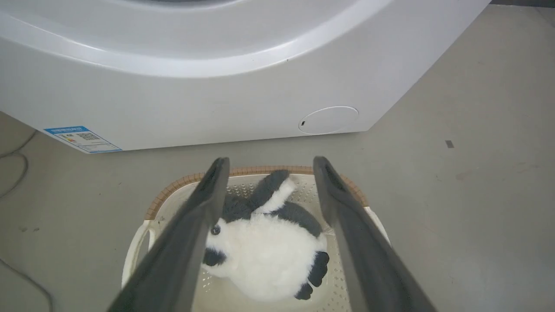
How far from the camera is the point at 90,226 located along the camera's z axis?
41.0 centimetres

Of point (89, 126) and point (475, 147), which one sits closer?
point (89, 126)

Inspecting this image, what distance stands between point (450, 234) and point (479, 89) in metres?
0.44

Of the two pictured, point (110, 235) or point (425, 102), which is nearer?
point (110, 235)

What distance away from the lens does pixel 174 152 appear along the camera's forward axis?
0.47 meters

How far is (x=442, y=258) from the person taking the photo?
39.8cm

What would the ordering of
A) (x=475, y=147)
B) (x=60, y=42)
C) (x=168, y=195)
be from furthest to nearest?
(x=475, y=147), (x=168, y=195), (x=60, y=42)

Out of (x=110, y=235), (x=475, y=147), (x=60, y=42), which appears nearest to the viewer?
(x=60, y=42)

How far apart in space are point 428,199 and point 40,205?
82.1 centimetres

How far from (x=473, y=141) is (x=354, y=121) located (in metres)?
0.35

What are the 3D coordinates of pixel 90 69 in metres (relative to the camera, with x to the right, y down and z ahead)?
(-0.208, -0.092, 0.233)

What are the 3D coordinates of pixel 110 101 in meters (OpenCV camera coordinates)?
(-0.224, -0.068, 0.285)

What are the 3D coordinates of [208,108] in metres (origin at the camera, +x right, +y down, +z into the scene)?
(-0.101, -0.064, 0.327)

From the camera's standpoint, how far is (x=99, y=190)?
1.432ft

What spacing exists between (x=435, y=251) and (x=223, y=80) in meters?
0.50

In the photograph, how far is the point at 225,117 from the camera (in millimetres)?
356

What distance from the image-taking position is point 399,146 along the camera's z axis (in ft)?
1.62

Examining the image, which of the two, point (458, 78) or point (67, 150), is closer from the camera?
point (67, 150)

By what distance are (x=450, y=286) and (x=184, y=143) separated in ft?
1.92

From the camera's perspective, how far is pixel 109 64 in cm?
23.3

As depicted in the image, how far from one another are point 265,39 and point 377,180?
374 mm

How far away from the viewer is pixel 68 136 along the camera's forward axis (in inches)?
14.19

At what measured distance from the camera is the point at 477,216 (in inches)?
16.93
